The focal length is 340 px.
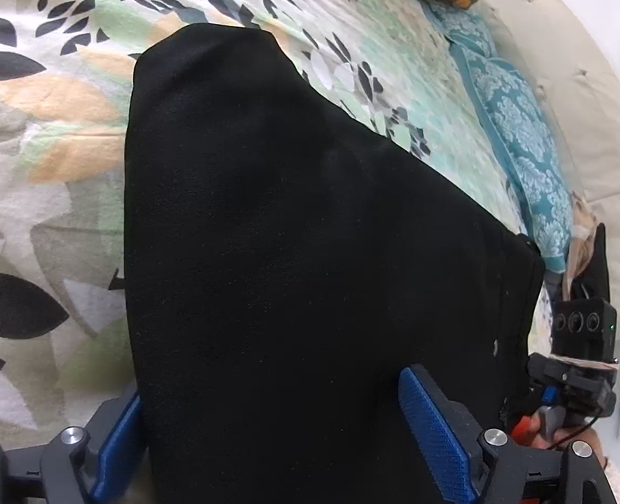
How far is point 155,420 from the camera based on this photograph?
7.2 centimetres

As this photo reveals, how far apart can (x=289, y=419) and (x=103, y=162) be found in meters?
0.108

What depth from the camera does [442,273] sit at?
0.501 feet

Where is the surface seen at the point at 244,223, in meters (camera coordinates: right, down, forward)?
(-0.019, -0.008, 0.095)

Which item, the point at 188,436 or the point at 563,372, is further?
the point at 563,372

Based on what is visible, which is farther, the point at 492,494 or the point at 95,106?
the point at 95,106

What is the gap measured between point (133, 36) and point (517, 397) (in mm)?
363

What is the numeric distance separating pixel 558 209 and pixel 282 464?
850mm

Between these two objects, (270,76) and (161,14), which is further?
(161,14)

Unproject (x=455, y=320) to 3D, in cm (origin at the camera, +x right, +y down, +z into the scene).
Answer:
(7.4, 3.3, 15.7)

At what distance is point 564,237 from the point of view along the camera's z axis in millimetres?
648

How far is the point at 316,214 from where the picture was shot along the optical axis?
111mm

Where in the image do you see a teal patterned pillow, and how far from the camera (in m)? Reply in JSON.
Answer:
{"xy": [521, 144], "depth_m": 0.691}

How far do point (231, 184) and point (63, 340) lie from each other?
0.234ft

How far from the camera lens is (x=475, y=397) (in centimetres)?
16.9

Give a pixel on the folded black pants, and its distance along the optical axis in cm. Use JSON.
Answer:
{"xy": [303, 265], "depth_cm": 10.2}

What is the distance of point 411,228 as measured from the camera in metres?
0.145

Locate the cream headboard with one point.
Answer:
(613, 178)

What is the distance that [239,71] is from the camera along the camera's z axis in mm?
109

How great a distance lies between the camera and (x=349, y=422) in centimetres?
10.2
